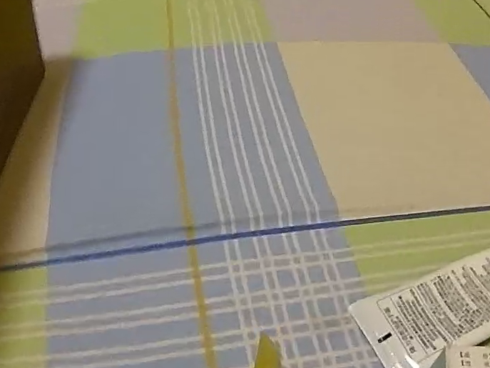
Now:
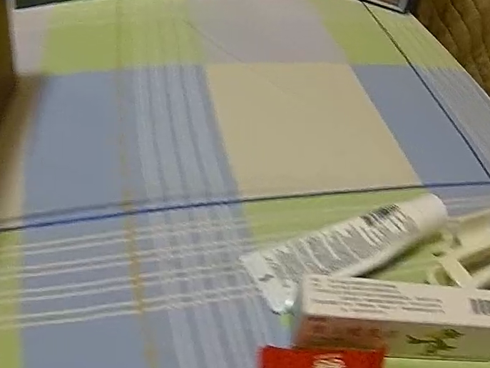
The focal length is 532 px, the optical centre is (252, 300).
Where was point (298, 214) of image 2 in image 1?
[416, 242]
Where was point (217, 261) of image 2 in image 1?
[316, 311]
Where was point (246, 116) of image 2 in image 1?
[337, 108]
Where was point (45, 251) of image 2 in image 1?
[79, 298]
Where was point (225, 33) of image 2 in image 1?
[299, 5]
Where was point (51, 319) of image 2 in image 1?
out of view
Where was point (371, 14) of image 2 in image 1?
out of view
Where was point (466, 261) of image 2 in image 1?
out of view
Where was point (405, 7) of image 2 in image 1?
out of view
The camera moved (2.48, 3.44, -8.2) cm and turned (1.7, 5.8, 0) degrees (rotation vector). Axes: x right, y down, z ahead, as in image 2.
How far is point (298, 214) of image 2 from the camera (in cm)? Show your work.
Same point in image 1: (416, 242)
Lens distortion: too large to triangulate
Estimated depth ~ 33.9 cm
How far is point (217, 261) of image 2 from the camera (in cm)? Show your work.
Same point in image 1: (316, 311)
Lens distortion: small
Without the rotation = (316, 311) rotated by (-1.7, -5.8, 0) degrees = (262, 327)
Parallax in y = 327 - 261 = 66 px
Pixels from centre = 327 - 300 = 27 px
Depth = (focal length * move down - pixels from centre * move ahead) / parallax = (532 * 3.44 - 27 * (-8.2)) / 66 = (1830.08 - (-221.4)) / 66 = 2051.48 / 66 = 31.1 cm
